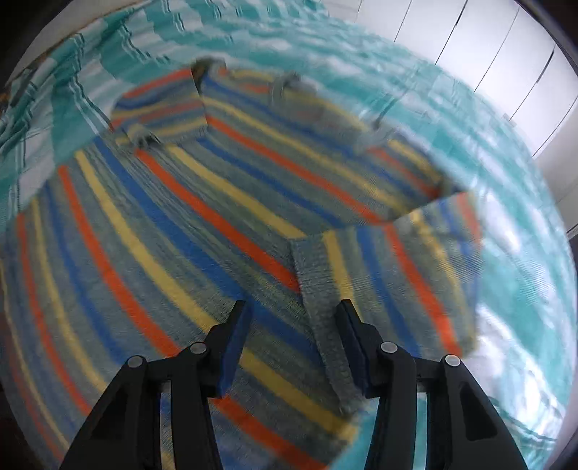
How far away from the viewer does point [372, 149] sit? Around 0.206 metres.
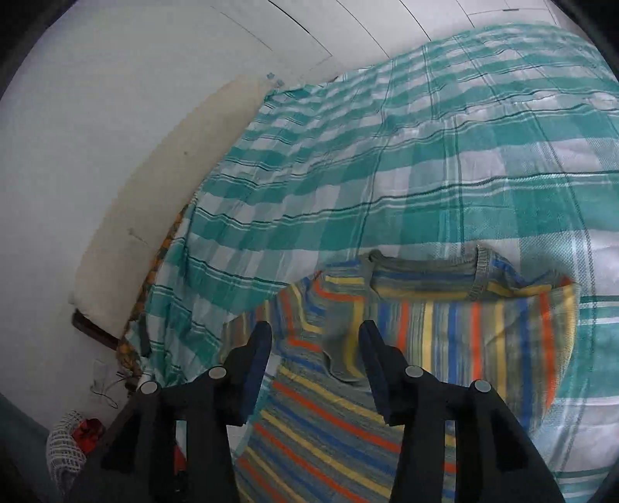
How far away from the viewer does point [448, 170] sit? Around 0.299 metres.
